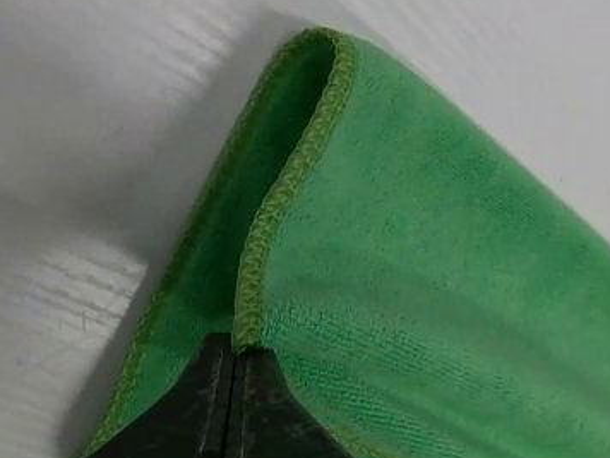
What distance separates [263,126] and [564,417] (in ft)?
0.58

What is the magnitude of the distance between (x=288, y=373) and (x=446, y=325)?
0.06 m

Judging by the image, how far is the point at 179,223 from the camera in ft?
0.59

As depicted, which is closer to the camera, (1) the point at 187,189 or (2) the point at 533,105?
(1) the point at 187,189

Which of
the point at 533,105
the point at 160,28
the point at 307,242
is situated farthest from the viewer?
the point at 533,105

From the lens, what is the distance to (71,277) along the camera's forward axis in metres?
0.17

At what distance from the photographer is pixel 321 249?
0.605 feet

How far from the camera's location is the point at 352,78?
0.17m

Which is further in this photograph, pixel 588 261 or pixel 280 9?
pixel 588 261

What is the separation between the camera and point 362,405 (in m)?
0.20

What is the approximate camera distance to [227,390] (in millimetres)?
105

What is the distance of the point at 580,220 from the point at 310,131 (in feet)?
0.40

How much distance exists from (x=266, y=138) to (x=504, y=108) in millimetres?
84

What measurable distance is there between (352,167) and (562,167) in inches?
3.72

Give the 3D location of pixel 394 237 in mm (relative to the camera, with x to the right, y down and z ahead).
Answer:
(26, 3, 199)

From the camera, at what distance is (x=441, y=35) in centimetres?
19.8

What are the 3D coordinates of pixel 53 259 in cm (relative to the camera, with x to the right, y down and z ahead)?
(-6.4, 0.8, 16.7)

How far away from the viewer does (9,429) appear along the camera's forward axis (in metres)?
0.18

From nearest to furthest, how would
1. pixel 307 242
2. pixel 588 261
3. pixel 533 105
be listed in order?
pixel 307 242
pixel 533 105
pixel 588 261

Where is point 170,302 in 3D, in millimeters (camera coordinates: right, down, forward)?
(-37, 20, 180)

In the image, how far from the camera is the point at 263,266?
0.535 ft

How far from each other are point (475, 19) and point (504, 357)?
0.11 metres
